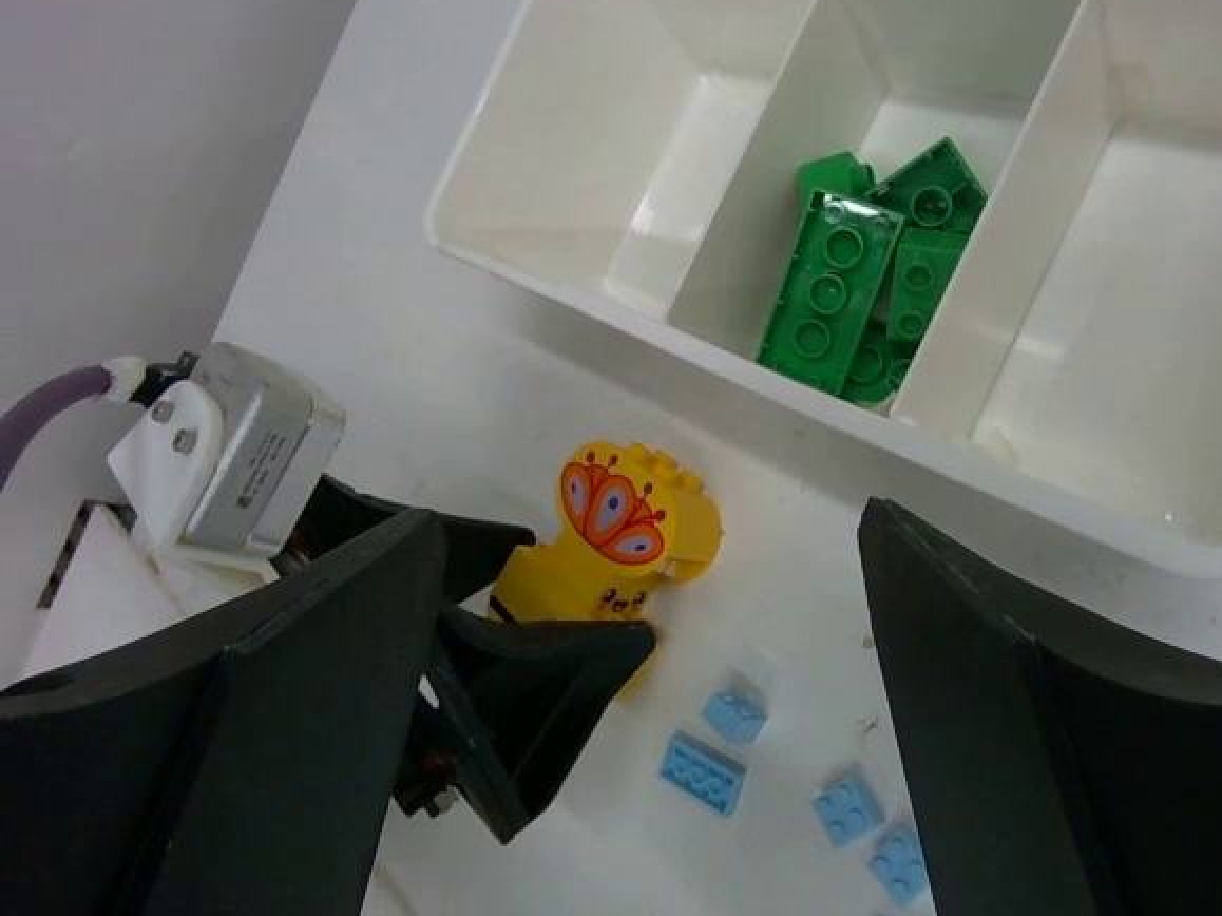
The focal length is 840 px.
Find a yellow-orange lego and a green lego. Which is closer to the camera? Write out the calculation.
Yellow-orange lego: pixel (640, 516), depth ≈ 30.2 cm
Green lego: pixel (847, 235), depth ≈ 26.7 cm
Depths: 26.7 < 30.2
Closer to the camera: green lego
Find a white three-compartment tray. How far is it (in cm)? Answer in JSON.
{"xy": [1132, 368], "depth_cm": 24.7}
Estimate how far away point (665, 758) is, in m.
0.305
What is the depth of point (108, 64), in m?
0.560
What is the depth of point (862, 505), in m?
0.289
